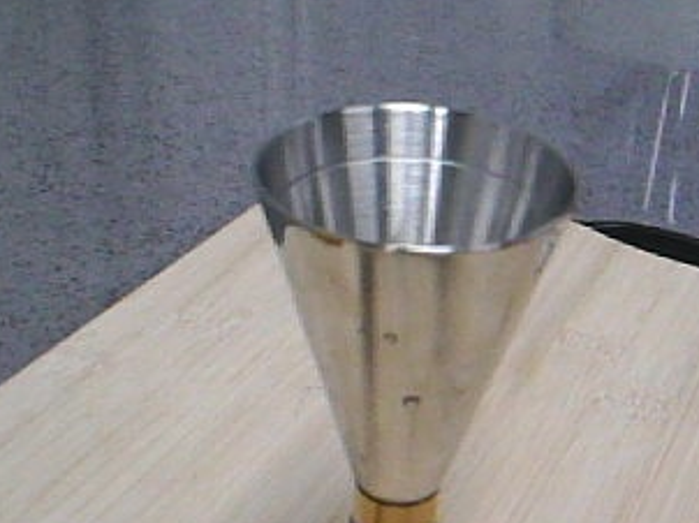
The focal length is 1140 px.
How far from the camera would you say point 177,156 is?

About 0.451 meters

Estimate the real-world distance between point 332,489 and point 482,450.

About 0.040 meters

Tell me how much more distant point 635,17 is than point 542,366.

About 0.316 meters

Checking: how far is point 332,489 from my camera right now?

About 0.274 meters

How far away does point 313,181 sit from the point where this was shot?

About 0.174 meters

distance camera point 167,200

About 0.419 meters

